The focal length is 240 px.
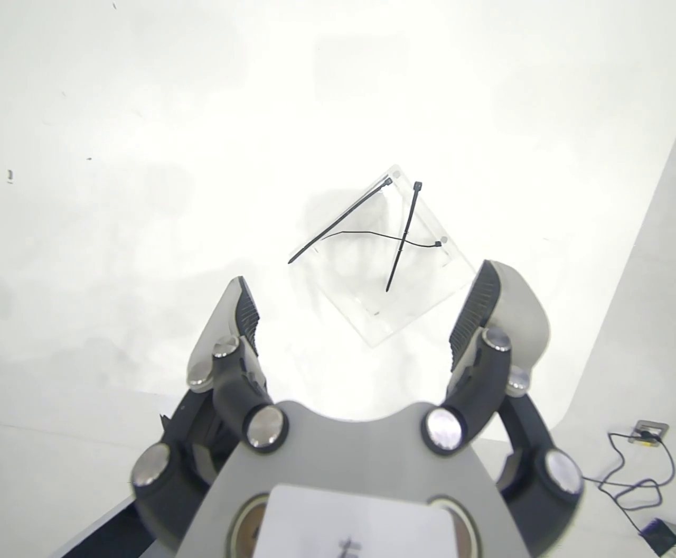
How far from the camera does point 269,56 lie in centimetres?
16.7

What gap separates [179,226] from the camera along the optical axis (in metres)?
0.20

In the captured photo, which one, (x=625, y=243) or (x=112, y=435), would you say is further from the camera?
(x=112, y=435)

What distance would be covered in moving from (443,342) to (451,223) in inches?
4.28

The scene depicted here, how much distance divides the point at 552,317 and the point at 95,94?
41.3 centimetres

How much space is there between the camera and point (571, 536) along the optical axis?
119.4 centimetres

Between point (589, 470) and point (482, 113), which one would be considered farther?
point (589, 470)

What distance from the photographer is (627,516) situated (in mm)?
1136

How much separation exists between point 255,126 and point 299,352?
0.657 feet

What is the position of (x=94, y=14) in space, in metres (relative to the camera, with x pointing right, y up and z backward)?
(-0.191, 0.179, -0.167)

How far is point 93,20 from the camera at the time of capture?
6.60 inches

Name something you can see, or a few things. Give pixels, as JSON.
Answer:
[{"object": "clear plate", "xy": [423, 307]}]

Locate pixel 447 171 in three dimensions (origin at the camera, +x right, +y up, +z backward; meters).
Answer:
(0.068, 0.069, -0.180)

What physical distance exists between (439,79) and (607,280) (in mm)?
208

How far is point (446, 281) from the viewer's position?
0.20 m

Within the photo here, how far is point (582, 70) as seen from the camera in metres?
0.16

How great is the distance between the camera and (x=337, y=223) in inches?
7.69

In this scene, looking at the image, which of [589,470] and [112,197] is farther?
[589,470]
